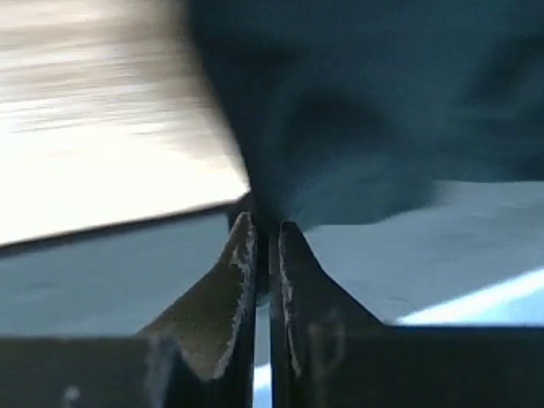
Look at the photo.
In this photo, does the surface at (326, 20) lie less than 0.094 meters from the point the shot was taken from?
no
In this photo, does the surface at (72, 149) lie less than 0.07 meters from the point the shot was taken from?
no
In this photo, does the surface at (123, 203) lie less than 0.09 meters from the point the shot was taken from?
no
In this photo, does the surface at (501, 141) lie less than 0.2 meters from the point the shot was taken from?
no
